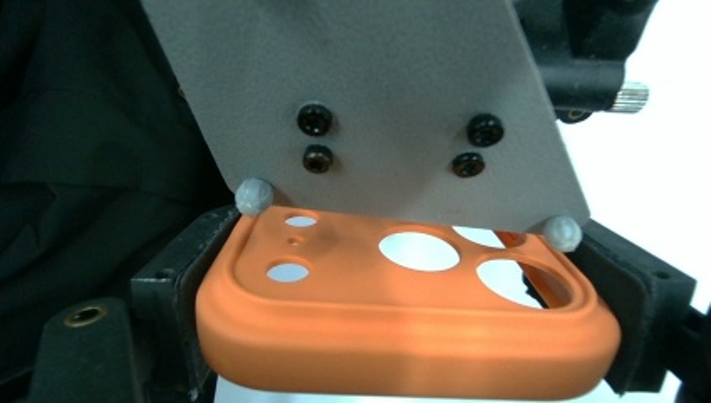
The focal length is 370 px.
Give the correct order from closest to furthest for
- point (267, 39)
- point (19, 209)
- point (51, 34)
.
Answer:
1. point (267, 39)
2. point (19, 209)
3. point (51, 34)

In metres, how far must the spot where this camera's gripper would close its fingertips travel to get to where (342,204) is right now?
0.05

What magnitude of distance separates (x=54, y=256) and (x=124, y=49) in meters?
0.14

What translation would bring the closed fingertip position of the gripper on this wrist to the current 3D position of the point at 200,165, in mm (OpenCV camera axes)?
(-124, -33, 158)

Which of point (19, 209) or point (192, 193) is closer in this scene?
point (19, 209)

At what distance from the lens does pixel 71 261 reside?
22.7 centimetres

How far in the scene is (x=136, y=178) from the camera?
23.7 cm

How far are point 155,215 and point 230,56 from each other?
239 mm

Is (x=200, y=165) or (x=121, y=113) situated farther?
(x=200, y=165)

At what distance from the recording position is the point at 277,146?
0.06 meters

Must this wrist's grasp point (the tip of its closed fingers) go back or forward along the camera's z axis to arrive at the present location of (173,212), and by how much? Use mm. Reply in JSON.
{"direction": "forward", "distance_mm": 147}

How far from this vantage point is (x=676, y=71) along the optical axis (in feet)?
0.88

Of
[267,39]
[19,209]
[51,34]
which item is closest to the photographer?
[267,39]

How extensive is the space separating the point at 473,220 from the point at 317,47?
0.127ft

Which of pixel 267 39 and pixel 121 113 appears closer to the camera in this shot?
pixel 267 39

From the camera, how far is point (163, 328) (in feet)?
0.20

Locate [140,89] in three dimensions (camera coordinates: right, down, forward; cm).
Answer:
(-14.7, -7.6, 24.7)

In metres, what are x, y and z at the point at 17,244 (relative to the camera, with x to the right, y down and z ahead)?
(-0.196, 0.025, 0.210)

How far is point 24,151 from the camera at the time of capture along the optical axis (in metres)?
0.21

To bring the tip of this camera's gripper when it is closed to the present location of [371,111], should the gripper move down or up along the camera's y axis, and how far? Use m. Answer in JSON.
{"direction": "up", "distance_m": 0.019}

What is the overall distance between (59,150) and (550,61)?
0.851 feet

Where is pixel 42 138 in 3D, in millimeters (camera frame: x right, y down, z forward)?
(-184, -37, 213)

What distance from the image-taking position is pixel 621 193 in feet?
0.80

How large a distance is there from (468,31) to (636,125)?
0.28 m

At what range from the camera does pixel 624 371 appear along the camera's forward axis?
63mm

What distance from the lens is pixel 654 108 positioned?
26.0 cm

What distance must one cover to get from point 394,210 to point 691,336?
0.05 m
